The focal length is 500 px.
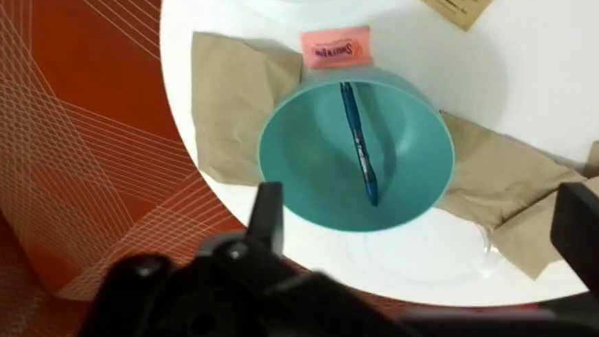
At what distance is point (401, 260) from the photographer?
605 millimetres

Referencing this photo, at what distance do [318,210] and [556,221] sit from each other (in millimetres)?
359

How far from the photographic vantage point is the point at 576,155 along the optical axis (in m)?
0.475

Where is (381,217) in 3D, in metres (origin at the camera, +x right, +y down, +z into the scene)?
(0.082, 0.049, 0.500)

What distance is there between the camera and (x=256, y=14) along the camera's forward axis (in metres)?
0.432

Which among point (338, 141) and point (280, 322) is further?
point (338, 141)

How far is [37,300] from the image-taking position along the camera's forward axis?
3.895 feet

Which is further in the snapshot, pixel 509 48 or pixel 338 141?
pixel 338 141

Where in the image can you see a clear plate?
(421,258)

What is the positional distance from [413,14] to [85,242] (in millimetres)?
919

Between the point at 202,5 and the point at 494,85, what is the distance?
0.881ft

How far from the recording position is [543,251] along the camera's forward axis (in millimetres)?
540

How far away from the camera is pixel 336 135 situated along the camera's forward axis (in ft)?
1.634

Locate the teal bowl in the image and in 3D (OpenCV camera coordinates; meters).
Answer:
[312,184], at (0.013, 0.016, 0.511)

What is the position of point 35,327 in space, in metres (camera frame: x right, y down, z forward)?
(-0.583, 0.350, 1.158)

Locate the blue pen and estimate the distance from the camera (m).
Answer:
(360, 143), 0.476 m

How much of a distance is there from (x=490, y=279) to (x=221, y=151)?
35.3cm

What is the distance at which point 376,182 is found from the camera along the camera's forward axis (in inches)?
20.05

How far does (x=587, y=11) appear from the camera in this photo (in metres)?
0.389

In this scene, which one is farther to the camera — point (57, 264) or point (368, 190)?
point (57, 264)
